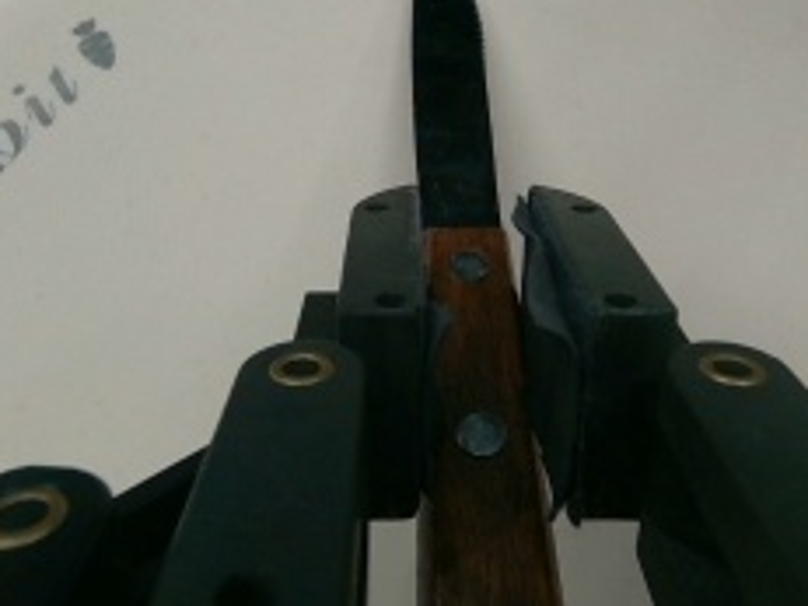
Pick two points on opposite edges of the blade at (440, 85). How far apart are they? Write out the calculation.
Actual size ≈ 1.3 cm
Edge pixels: (414, 87), (484, 82)
Apparent size = √((484 − 414)² + (87 − 82)²) = 70 px
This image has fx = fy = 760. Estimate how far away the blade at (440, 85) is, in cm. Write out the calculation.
Distance from the camera = focal length × actual size ÷ apparent size = 760 × 1.3 ÷ 70 = 14.1 cm
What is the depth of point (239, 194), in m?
0.159
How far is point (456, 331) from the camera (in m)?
0.100
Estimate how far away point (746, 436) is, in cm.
6.6
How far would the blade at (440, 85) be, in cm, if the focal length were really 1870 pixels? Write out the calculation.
Distance from the camera = focal length × actual size ÷ apparent size = 1870 × 1.3 ÷ 70 = 34.7 cm
